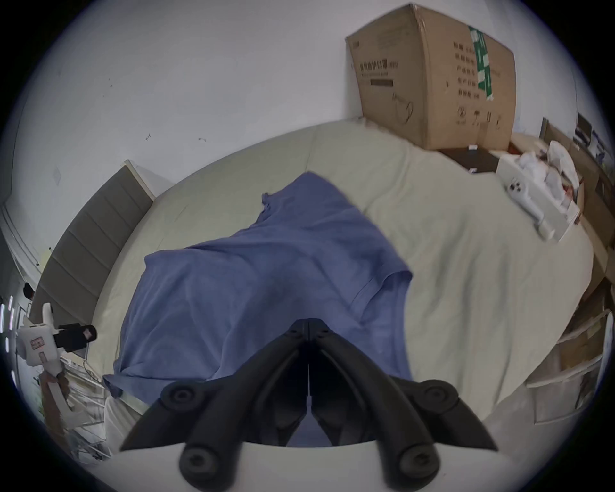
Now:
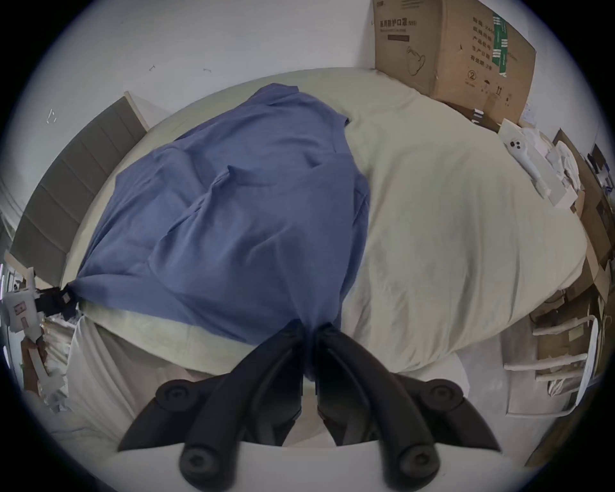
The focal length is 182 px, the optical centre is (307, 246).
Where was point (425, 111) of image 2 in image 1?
[424, 180]
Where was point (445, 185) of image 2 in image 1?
[446, 301]
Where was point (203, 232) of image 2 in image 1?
hidden
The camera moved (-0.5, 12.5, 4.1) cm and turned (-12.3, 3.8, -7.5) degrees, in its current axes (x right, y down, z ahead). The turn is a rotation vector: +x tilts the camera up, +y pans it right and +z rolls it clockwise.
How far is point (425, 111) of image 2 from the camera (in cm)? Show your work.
Match in image 1: (424, 180)
Lens distortion: too large to triangulate
Depth by eye: about 28.4 cm
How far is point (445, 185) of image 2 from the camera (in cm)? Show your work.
Match in image 1: (446, 301)
Lens distortion: too large to triangulate
Depth by eye: about 17.1 cm
